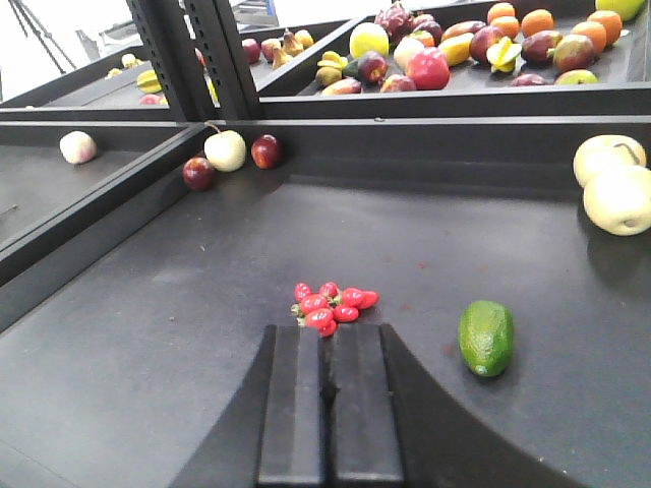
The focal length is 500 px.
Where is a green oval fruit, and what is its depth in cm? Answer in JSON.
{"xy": [486, 320], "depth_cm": 47.1}
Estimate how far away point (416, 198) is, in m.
0.783
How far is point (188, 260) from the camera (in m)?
0.769
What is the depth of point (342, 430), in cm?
8.3
